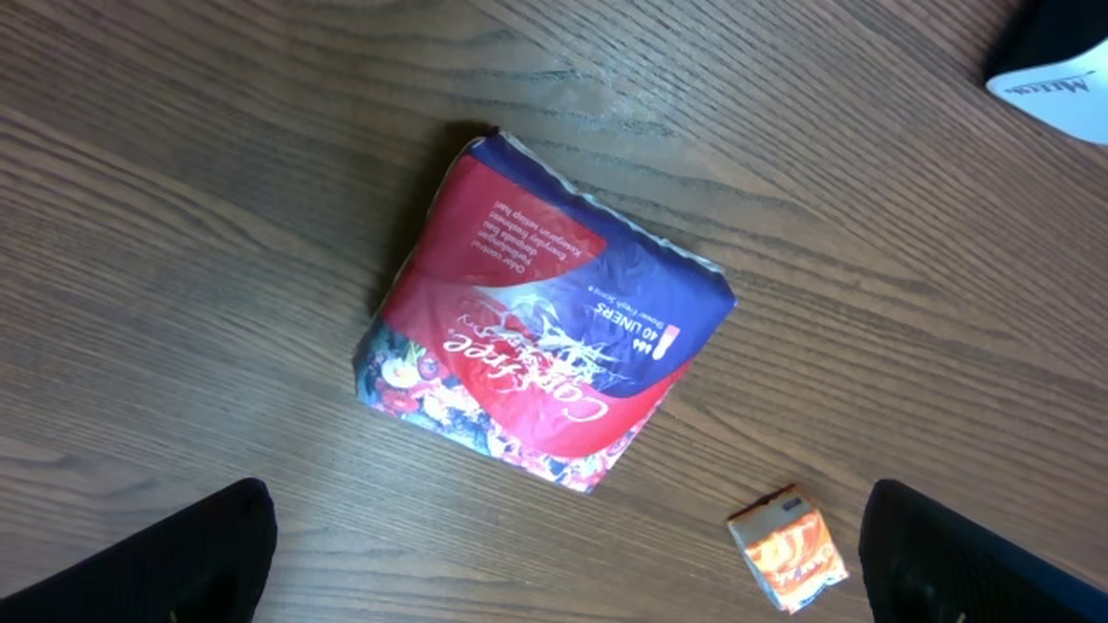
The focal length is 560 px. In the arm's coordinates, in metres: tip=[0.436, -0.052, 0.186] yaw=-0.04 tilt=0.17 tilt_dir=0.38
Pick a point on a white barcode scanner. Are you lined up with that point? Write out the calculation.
White barcode scanner: pixel (1048, 63)
Spot straight below the gripper: (502, 272)
Gap right in the image ≈ 0.235 m
Gap up in the image ≈ 0.077 m
Image right, in the arm's axes = (cos(yaw), sin(yaw)) = (cos(-0.04), sin(-0.04)) = (0.999, -0.040)
Image up, in the arm's axes = (-sin(yaw), cos(yaw)) = (0.040, 0.999)
Move = gap right × image right + gap up × image up = 0.235 × (0.999, -0.040) + 0.077 × (0.040, 0.999) = (0.238, 0.068) m
Goal = tip + move = (0.436, -0.052) + (0.238, 0.068) = (0.674, 0.016) m
Distance to move = √(0.238² + 0.068²) = 0.248 m
Lined up (within 0.02 m)? 0.248 ≥ 0.02, so no
